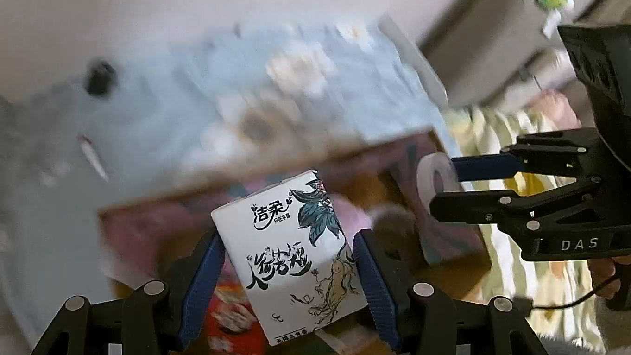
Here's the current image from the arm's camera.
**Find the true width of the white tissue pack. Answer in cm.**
4.6

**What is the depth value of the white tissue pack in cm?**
11.0

